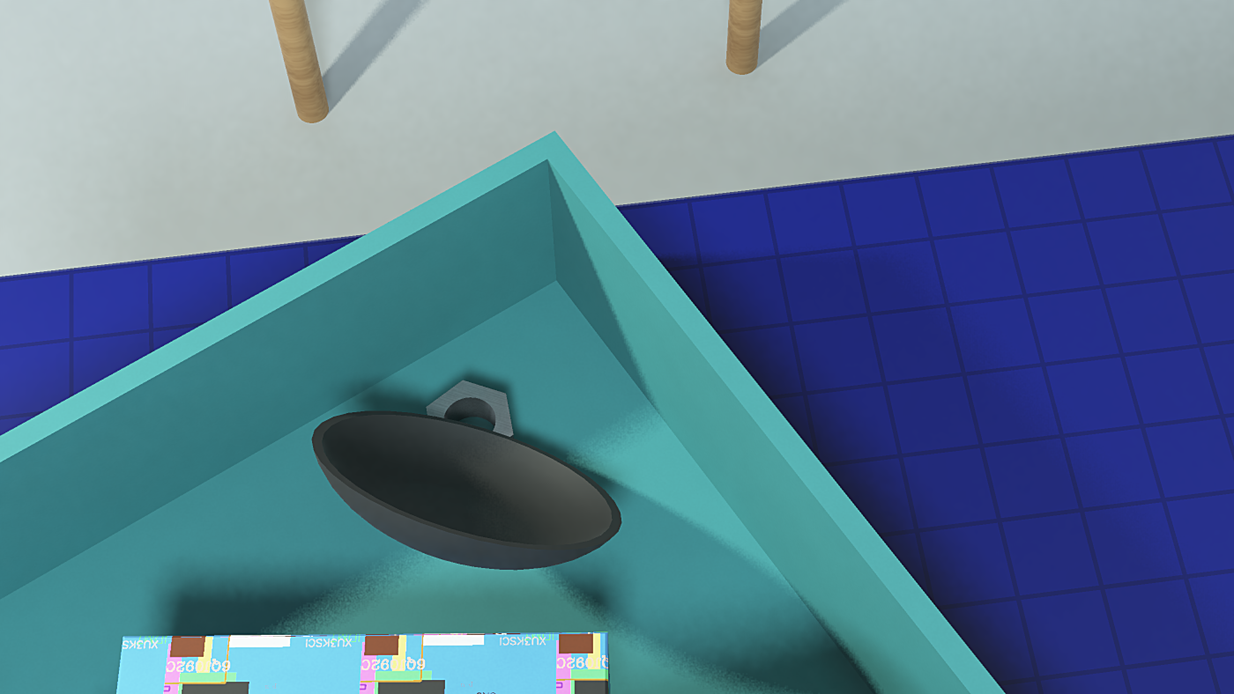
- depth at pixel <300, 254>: 27.5 in.
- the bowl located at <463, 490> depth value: 24.7 in.
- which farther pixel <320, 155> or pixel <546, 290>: Pixel <320, 155>.
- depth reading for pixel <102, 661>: 24.6 in.
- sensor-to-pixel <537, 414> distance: 26.1 in.
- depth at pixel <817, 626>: 24.7 in.
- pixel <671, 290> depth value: 23.7 in.
